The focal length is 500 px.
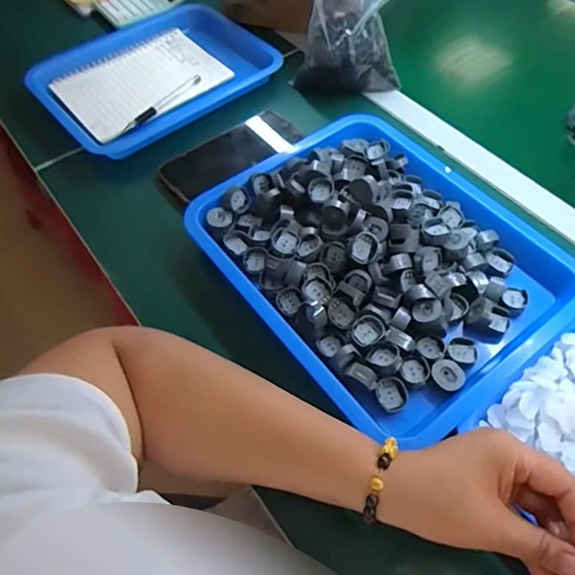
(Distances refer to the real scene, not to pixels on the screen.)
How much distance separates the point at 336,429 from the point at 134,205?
35.3cm

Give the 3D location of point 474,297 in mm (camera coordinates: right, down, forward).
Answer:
(170, 9, 448)

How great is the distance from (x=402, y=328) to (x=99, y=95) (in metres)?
0.481

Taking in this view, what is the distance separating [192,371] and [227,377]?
28 mm

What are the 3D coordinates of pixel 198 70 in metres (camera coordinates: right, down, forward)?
(-0.116, -0.286, 0.663)

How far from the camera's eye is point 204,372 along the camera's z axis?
14.27 inches

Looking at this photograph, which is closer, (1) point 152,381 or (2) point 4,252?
(1) point 152,381

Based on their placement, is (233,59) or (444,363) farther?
(233,59)

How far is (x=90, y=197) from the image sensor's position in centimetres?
54.3

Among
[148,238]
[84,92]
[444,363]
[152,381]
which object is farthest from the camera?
[84,92]

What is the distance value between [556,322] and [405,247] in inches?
5.65

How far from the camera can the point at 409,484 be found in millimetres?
297

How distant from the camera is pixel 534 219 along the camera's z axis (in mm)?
519

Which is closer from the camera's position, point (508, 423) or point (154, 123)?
point (508, 423)

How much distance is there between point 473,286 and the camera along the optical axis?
0.449m

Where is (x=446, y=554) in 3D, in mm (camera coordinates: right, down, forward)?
(115, 194, 359)

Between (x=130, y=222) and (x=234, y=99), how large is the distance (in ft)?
0.699

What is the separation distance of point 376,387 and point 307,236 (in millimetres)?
163

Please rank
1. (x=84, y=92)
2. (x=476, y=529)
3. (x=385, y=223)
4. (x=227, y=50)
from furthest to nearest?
(x=227, y=50), (x=84, y=92), (x=385, y=223), (x=476, y=529)

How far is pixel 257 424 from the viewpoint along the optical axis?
340 mm

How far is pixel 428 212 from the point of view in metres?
0.475

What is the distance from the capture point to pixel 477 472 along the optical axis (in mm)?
289

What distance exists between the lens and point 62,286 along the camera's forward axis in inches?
56.44
